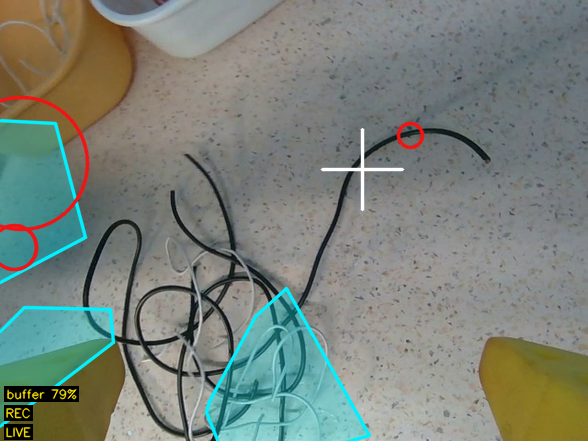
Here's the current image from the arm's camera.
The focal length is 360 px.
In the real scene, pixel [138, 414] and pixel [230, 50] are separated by 28.3 centimeters, point to point.
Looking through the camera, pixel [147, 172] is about 28.6 centimeters away.
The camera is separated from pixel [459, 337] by 20.8 centimeters.
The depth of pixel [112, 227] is 28.5 centimeters.
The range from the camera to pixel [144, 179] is 28.6 centimeters.
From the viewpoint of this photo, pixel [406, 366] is 21.4 centimeters away.
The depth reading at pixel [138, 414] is 26.0 centimeters.
